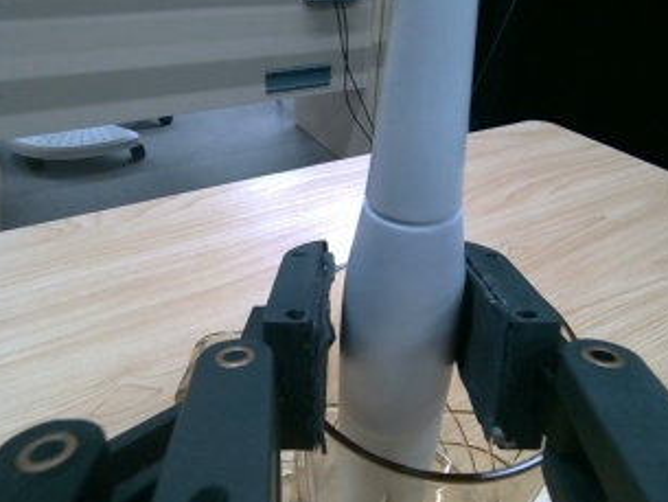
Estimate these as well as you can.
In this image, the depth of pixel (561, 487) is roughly 66mm.
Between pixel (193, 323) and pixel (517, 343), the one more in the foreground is pixel (517, 343).
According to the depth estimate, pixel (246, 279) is 295mm from the camera.
